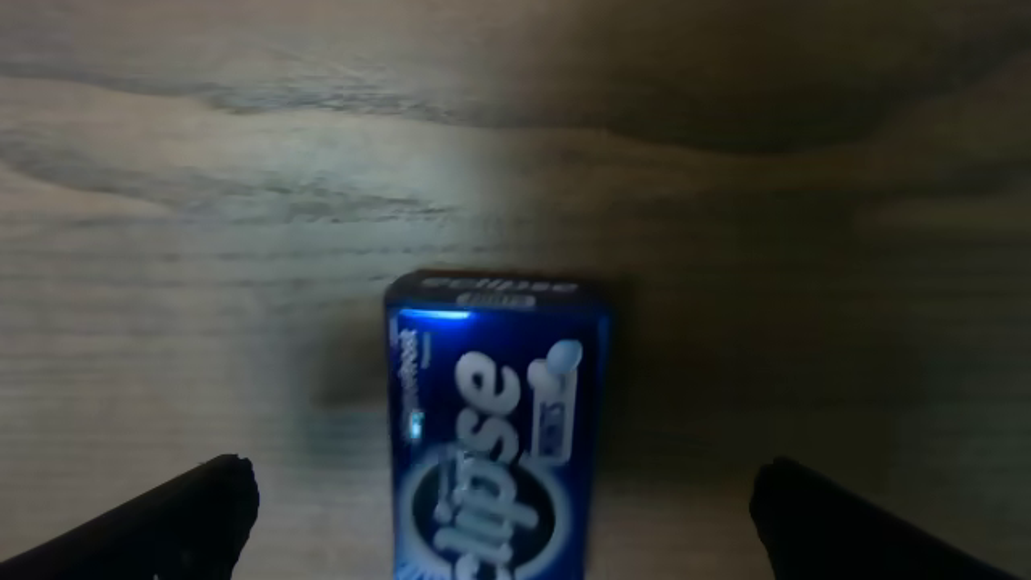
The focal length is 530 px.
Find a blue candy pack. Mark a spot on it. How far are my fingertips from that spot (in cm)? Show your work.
Where the fingertips would meet: at (514, 457), depth ≈ 9.9 cm
Blue candy pack: at (495, 410), depth ≈ 9.3 cm
Forward = object depth − fingertip depth = 9.3 − 9.9 = -0.6 cm
Right of the fingertips ≈ -0.3 cm
Down from the fingertips ≈ -1.0 cm
Distance = √(forward² + right² + down²) = √((-0.6)² + (-0.3)² + (-1.0)²) = 1.2 cm
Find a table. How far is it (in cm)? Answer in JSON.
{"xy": [838, 192], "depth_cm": 10.4}
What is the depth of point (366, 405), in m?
0.117
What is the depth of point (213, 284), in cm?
11.1
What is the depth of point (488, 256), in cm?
10.8
